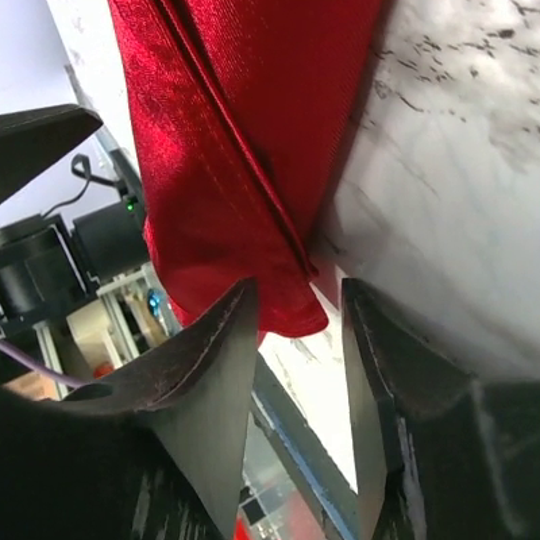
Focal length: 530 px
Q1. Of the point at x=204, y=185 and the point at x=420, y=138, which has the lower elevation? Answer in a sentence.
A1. It's the point at x=420, y=138.

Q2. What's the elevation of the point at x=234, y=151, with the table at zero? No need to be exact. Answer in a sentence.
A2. It's 2 centimetres up.

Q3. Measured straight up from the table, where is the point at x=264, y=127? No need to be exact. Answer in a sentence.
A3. Its height is 2 centimetres.

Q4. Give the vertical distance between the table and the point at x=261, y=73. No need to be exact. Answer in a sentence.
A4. It's 2 centimetres up.

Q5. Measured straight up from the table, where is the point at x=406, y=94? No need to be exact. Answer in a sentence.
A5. Its height is 0 centimetres.

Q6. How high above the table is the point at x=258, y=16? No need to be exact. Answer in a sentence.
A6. Its height is 2 centimetres.

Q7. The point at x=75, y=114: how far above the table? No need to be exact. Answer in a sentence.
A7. It's 5 centimetres up.

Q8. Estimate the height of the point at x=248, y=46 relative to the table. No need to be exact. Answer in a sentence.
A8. It's 2 centimetres up.

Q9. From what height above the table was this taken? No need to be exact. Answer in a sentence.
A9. The camera is at 6 centimetres.

